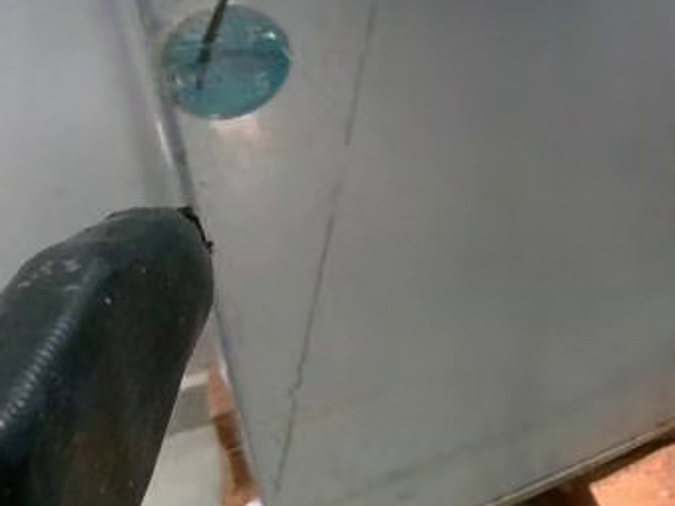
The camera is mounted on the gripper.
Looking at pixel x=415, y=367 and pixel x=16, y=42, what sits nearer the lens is pixel x=415, y=367.
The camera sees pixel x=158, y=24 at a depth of 464 millimetres.
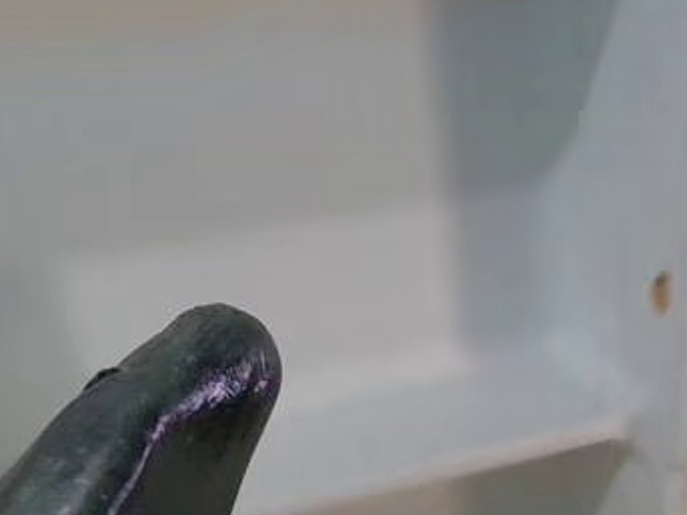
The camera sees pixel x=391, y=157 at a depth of 312 millimetres.
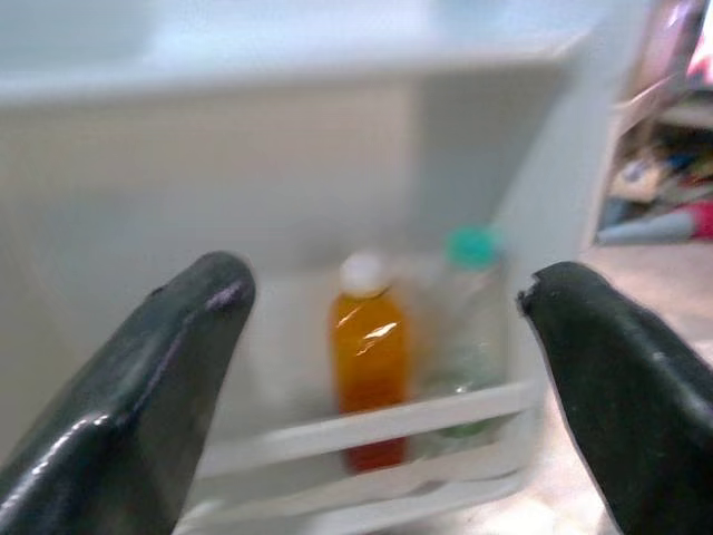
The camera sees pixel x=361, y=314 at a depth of 301 millimetres.
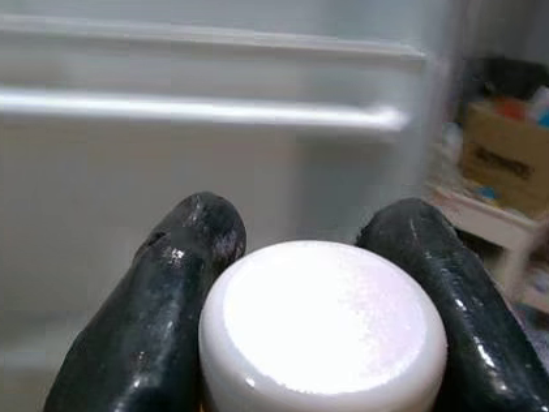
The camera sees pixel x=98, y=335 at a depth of 62 millimetres.
